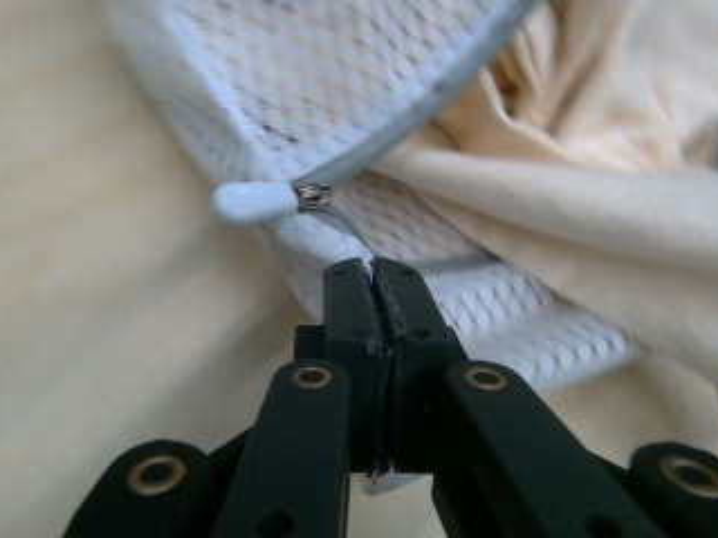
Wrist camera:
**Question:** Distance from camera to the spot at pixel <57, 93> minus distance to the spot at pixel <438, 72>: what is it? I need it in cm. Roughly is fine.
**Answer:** 4 centimeters

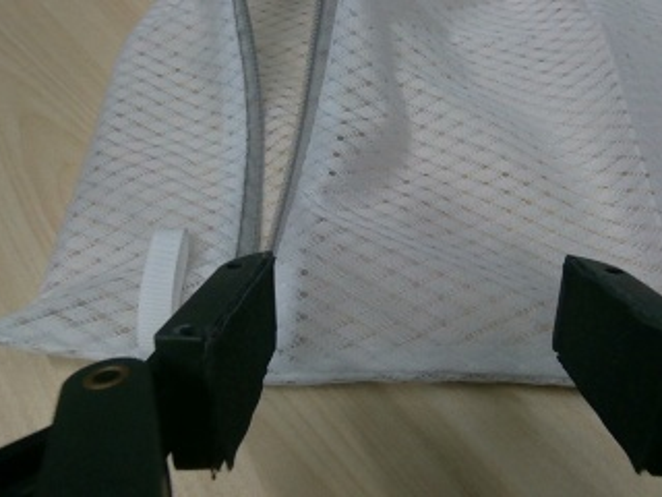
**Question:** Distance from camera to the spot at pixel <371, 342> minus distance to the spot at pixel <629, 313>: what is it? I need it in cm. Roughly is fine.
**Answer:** 6 centimeters

